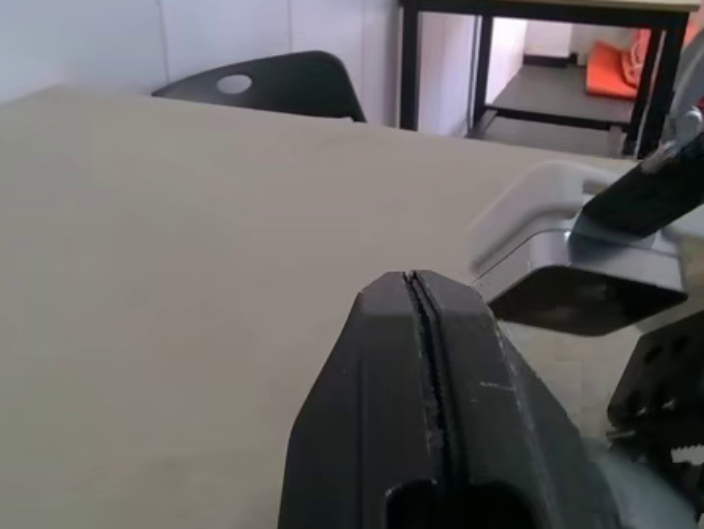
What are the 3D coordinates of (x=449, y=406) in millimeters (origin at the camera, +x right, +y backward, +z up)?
(10, -65, -15)

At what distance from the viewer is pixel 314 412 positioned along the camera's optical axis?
6.9 cm

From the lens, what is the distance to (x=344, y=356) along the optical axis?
0.246 feet

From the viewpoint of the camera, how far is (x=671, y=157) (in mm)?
117

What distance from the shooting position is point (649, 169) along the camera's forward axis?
0.12 metres

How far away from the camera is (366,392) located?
0.07 m

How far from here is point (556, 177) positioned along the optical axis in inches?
5.68

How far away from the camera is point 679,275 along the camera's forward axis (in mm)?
135

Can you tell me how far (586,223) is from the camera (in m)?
0.14

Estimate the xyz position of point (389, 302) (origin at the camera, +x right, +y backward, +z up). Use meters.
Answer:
(0.005, -0.084, -0.005)

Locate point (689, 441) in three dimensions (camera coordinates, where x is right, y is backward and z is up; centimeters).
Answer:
(7.7, -14.2, -4.1)

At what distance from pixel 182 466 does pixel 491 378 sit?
0.559ft

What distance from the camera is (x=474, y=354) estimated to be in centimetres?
7.3
